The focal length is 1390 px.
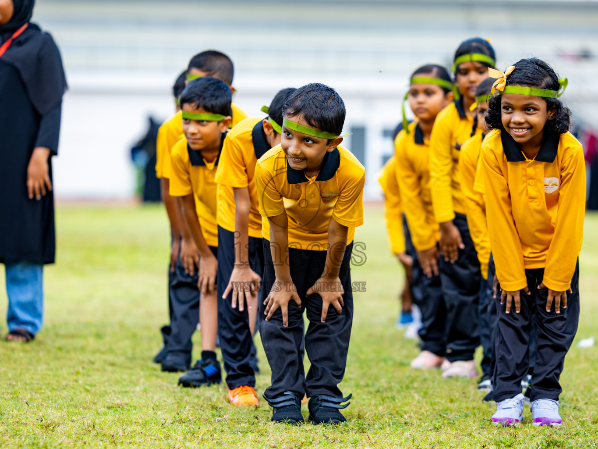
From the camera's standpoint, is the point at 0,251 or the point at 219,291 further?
the point at 0,251

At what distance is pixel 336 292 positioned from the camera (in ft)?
17.9

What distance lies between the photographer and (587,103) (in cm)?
3753

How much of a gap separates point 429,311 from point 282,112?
283 centimetres

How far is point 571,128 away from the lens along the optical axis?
19.6ft

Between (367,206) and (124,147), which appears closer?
(367,206)

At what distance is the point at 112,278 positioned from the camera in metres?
13.7

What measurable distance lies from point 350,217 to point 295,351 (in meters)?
0.60

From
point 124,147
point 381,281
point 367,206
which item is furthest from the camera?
point 124,147

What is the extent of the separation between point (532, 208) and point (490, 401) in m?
1.05

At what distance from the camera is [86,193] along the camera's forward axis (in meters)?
40.6

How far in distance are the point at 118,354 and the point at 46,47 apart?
1.88 meters

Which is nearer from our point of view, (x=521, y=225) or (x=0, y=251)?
(x=521, y=225)

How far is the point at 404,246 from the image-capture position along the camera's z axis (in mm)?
9133

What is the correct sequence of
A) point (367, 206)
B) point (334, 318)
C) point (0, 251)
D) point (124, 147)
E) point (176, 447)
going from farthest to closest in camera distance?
point (124, 147)
point (367, 206)
point (0, 251)
point (334, 318)
point (176, 447)

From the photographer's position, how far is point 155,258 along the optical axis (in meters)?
16.6

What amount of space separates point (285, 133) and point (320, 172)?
216 mm

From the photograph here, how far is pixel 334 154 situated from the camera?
17.0ft

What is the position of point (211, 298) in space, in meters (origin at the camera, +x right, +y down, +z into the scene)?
(-0.44, 0.37, 6.95)

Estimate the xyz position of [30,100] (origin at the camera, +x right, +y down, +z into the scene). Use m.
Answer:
(-1.56, -0.72, 8.05)

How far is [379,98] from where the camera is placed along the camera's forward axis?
1543 inches

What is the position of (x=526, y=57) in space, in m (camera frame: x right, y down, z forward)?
(0.91, -0.67, 5.58)

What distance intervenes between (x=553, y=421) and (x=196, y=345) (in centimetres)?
357
